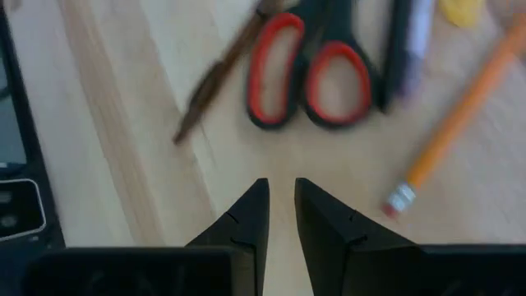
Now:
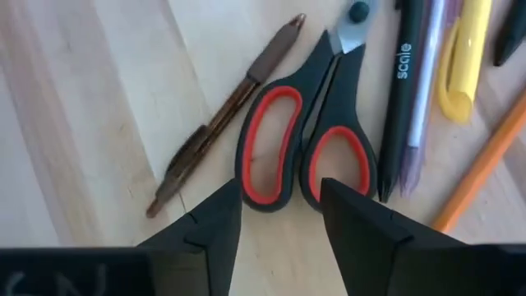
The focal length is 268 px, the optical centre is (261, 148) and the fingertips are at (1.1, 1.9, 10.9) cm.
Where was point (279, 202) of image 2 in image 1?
[285, 120]
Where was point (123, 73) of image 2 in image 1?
[154, 29]
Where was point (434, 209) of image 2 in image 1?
[438, 117]
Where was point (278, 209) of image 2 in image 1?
[284, 125]
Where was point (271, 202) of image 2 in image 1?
[279, 122]
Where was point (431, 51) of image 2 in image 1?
out of view
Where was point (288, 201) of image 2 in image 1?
[293, 117]
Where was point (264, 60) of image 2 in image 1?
out of view
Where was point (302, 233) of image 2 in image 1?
[307, 144]
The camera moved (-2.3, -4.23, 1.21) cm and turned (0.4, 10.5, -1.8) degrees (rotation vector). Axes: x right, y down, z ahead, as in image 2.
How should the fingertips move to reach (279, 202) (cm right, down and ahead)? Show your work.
Same point in image 1: (285, 120)
Lens distortion: small
Without the rotation = (285, 120) rotated by (-0.4, -10.5, 1.8) degrees = (237, 122)
Disparity in y = 122 - 202 = -80 px
Pixels from centre = 122 - 148 = -26 px
Depth = (focal length · move down - pixels from centre · move ahead) / disparity = (268 · (-4.23) - (-26) · 1.21) / (-80) = (-1133.64 - (-31.46)) / (-80) = -1102.18 / (-80) = 13.8 cm
Right of the camera = (x - centre x) · depth / focal length = (279 - 261) · 13.8 / 268 = 0.9 cm
Down from the camera = (y - centre y) · depth / focal length = (202 - 148) · 13.8 / 268 = 2.8 cm
From the fingertips = (right, down, depth) - fingertips = (0.9, 2.8, 13.8) - (1.1, 1.9, 10.9) = (-0.2, 0.9, 2.9) cm
Between the fingers? no
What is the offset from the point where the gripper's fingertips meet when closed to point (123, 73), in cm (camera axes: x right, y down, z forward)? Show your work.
Same point in image 1: (154, 29)
Lens distortion: small
Without the rotation = (154, 29) rotated by (-0.4, -10.5, 1.8) degrees = (97, 15)
Disparity in y = 15 - 73 = -58 px
Pixels from centre = 15 - 148 = -133 px
Depth = (focal length · move down - pixels from centre · move ahead) / disparity = (268 · (-4.23) - (-133) · 1.21) / (-58) = (-1133.64 - (-160.93)) / (-58) = -972.71 / (-58) = 16.8 cm
Right of the camera = (x - centre x) · depth / focal length = (123 - 261) · 16.8 / 268 = -8.7 cm
Down from the camera = (y - centre y) · depth / focal length = (73 - 148) · 16.8 / 268 = -4.7 cm
From the fingertips = (right, down, depth) - fingertips = (-8.7, -4.7, 16.8) - (1.1, 1.9, 10.9) = (-9.8, -6.6, 5.9) cm
Between the fingers? no
